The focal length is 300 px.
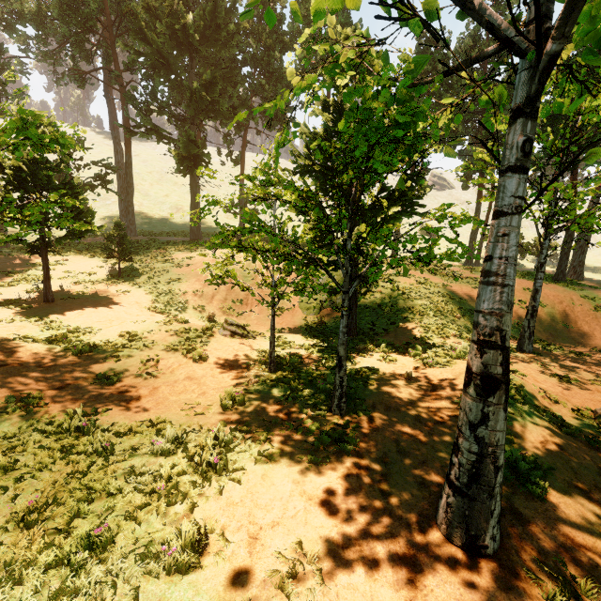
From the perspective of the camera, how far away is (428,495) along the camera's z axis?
5.24m

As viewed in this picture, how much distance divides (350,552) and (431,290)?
707 inches

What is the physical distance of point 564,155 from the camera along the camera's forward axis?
12.9 m

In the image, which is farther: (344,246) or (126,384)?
(126,384)

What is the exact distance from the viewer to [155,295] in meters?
17.5

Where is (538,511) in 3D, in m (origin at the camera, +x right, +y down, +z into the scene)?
(4.05, 3.59, 5.11)

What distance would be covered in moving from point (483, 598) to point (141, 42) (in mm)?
35590

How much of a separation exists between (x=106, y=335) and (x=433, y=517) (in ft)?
40.5

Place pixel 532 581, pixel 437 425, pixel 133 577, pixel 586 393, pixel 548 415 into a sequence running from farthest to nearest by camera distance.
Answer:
pixel 586 393 > pixel 548 415 > pixel 437 425 > pixel 532 581 > pixel 133 577

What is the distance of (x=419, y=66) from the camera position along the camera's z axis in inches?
163

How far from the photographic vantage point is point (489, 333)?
13.4 ft

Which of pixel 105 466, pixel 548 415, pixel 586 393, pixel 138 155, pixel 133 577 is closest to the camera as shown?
pixel 133 577

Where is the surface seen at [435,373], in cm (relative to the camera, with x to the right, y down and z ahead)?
(486, 262, 1083)

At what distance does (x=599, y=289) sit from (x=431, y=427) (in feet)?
79.2

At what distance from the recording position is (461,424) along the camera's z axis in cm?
442

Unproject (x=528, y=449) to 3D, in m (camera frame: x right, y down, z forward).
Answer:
(5.02, 3.28, 6.62)

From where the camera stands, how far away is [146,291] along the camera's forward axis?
17875mm

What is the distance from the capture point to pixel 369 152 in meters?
4.83

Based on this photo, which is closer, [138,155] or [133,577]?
[133,577]

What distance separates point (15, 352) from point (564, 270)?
3419 cm

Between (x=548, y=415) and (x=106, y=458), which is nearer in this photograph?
(x=106, y=458)

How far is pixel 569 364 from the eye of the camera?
13602mm

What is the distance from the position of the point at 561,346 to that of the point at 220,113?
98.9 ft
